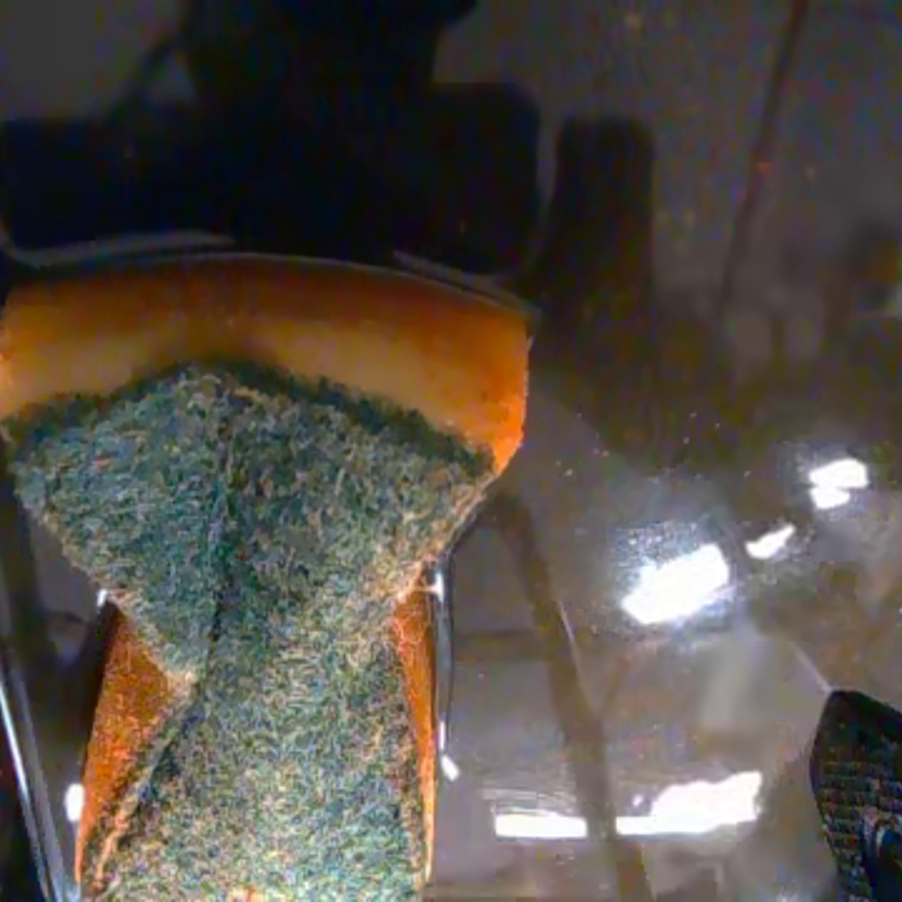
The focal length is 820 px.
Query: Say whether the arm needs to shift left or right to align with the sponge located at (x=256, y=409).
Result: Left
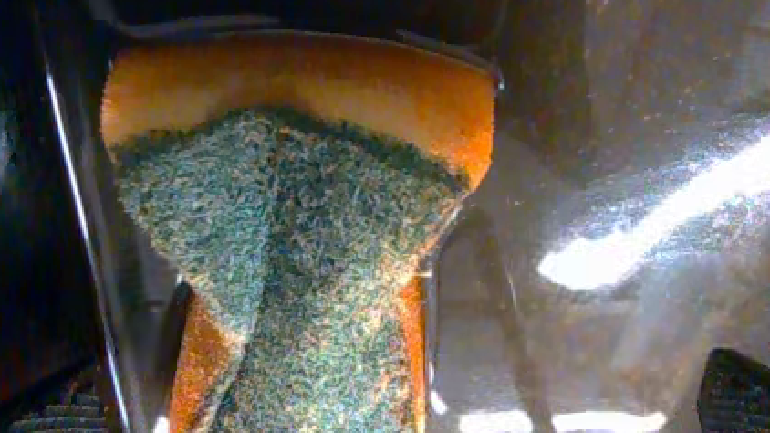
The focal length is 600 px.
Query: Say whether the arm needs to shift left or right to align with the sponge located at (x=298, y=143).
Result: Left
